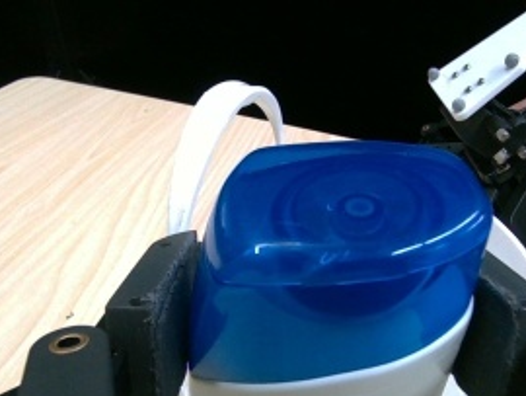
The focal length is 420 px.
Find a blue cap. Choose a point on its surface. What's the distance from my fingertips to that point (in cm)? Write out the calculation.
Where the fingertips would meet: at (310, 262), depth ~ 11.4 cm
Blue cap: at (351, 221), depth ~ 6.8 cm
Ahead = object depth - fingertip depth = 6.8 - 11.4 = -4.6 cm
Right of the fingertips ~ 0.3 cm
Down from the fingertips ~ -1.0 cm
Distance = sqrt(ahead**2 + right**2 + down**2) = sqrt((-4.6)**2 + 0.3**2 + (-1.0)**2) = 4.7 cm
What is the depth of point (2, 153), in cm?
36.5
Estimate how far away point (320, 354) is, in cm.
7.0
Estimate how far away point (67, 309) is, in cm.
25.0
